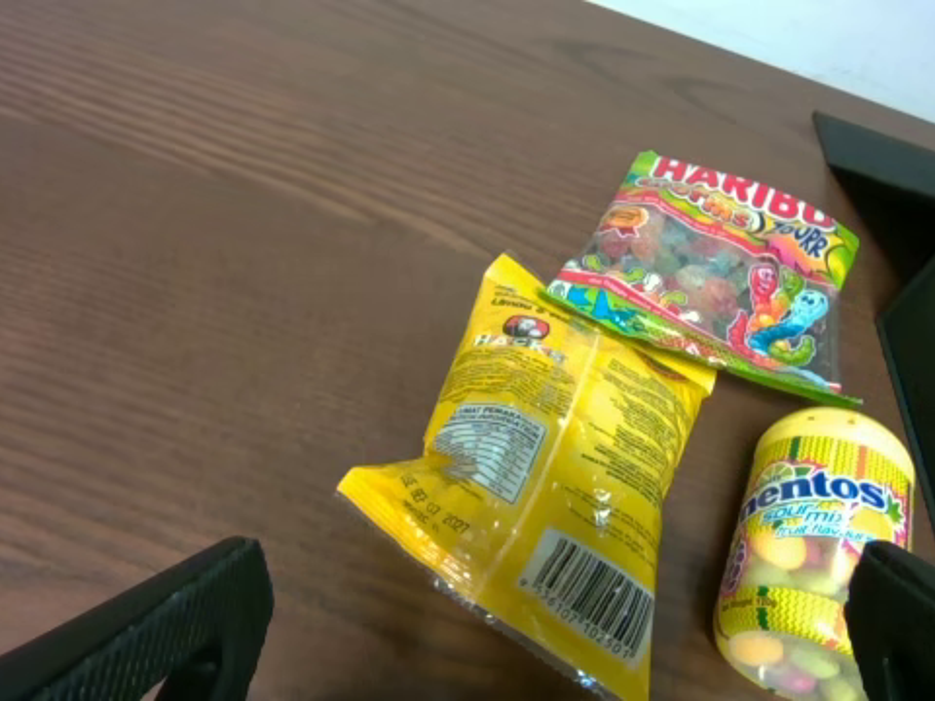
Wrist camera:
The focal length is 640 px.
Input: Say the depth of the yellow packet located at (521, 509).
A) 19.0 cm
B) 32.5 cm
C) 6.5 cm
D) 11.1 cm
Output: A
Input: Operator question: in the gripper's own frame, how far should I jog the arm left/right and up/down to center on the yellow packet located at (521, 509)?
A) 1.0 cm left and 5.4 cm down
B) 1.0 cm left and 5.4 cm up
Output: A
